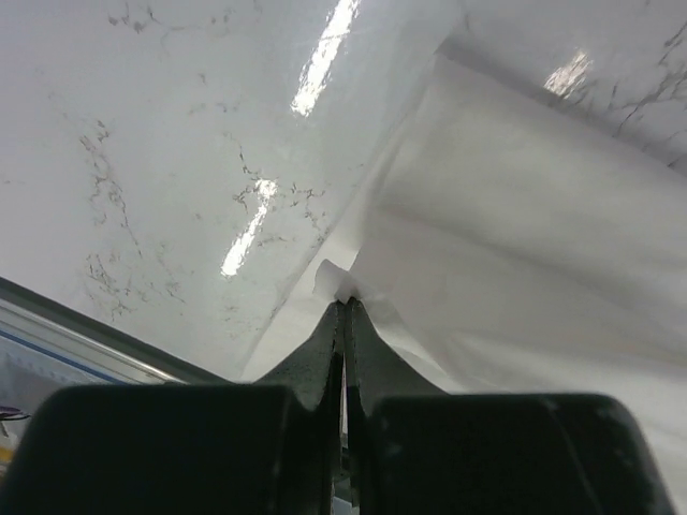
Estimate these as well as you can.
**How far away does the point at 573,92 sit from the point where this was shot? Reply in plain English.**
Approximately 13.9 cm.

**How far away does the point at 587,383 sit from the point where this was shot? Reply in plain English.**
Approximately 23.5 cm.

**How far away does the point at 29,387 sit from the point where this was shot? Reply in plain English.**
Approximately 47.1 cm.

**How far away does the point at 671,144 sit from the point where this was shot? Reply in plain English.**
Approximately 14.2 cm.

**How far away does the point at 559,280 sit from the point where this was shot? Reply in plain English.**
Approximately 19.6 cm.

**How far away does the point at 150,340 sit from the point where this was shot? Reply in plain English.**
Approximately 33.2 cm.

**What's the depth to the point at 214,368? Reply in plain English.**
I'd estimate 34.0 cm.

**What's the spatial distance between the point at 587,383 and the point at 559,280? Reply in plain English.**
It's about 8.0 cm.

